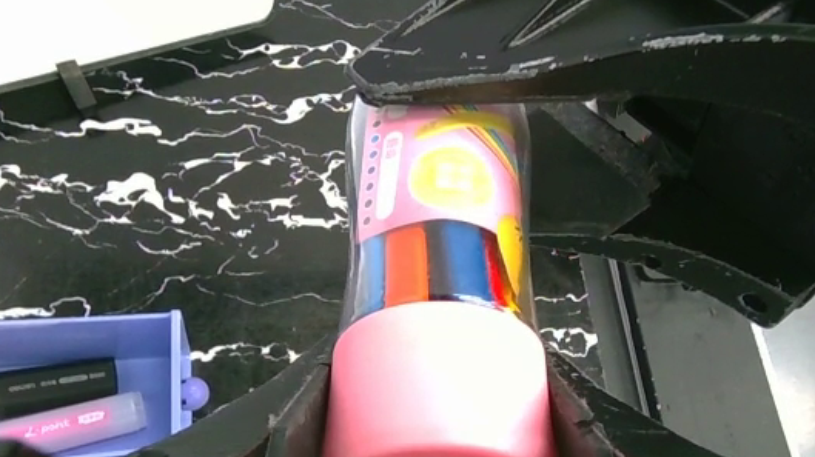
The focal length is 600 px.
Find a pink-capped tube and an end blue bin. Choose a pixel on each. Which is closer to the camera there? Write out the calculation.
Pink-capped tube: pixel (439, 440), depth ≈ 9.6 cm
End blue bin: pixel (148, 343), depth ≈ 35.6 cm
Depths: 9.6 < 35.6
Closer to the camera: pink-capped tube
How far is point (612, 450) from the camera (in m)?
0.081
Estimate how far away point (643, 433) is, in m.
0.088
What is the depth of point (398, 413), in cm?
9.8
